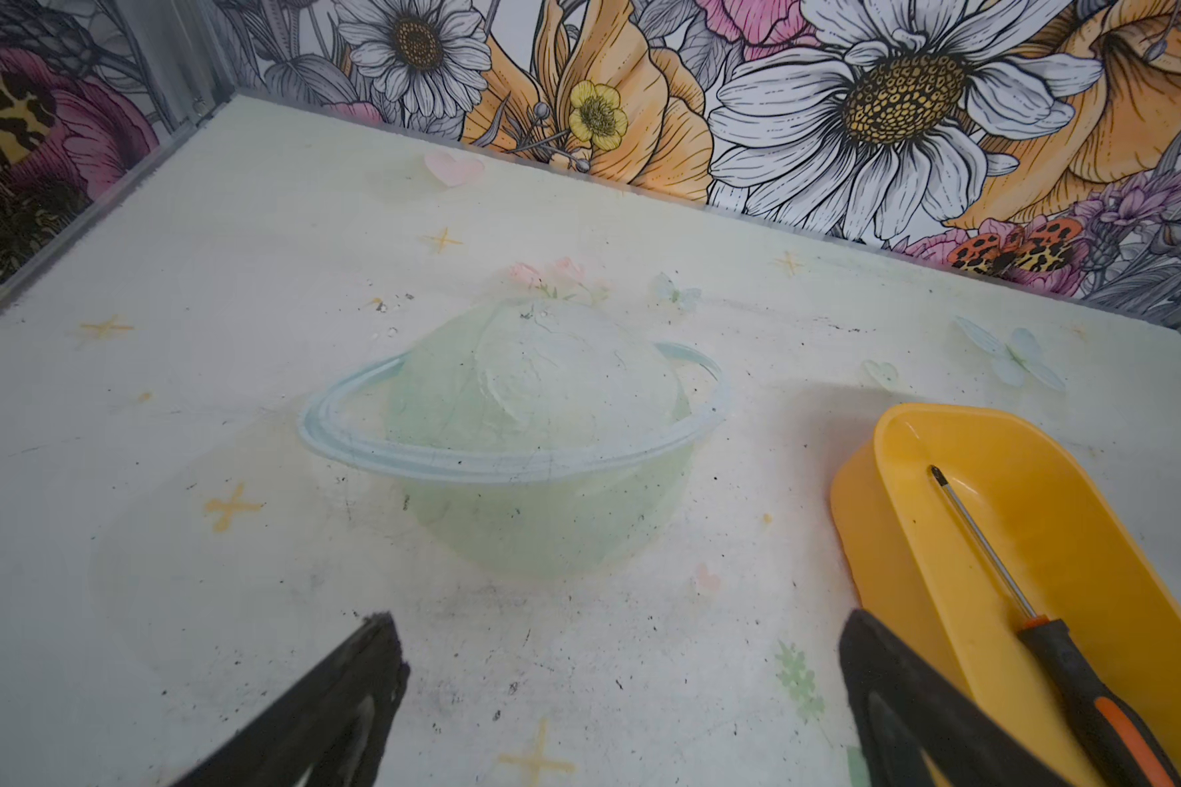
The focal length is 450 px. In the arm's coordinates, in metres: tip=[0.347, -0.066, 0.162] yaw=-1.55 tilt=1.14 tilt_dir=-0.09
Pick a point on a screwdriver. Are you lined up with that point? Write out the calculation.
Screwdriver: pixel (1120, 744)
Spot straight below the gripper: (546, 711)
Error right in the picture ≈ 0.308 m
Error up in the picture ≈ -0.013 m
Picture right, in the arm's axes = (cos(yaw), sin(yaw)) = (cos(-1.55), sin(-1.55)) = (0.021, -1.000)
Picture up, in the arm's axes = (-sin(yaw), cos(yaw)) = (1.000, 0.021)
Move = error right × picture right + error up × picture up = 0.308 × (0.021, -1.000) + (-0.013) × (1.000, 0.021) = (-0.007, -0.308) m
New position = tip + move = (0.347, -0.066) + (-0.007, -0.308) = (0.340, -0.374) m
Distance to move = √((-0.007)² + (-0.308)²) = 0.308 m
Lined up (within 0.02 m)? 0.308 ≥ 0.02, so no
